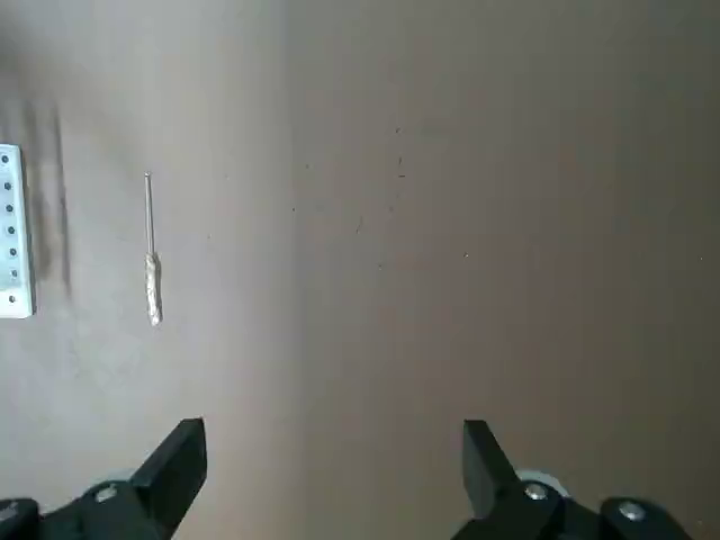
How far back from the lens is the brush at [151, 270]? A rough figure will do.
0.56m
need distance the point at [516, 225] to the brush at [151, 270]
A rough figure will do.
0.48m
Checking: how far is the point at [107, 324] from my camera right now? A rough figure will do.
0.57m
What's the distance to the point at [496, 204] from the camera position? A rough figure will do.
0.56m
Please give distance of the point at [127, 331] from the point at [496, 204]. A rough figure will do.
0.51m
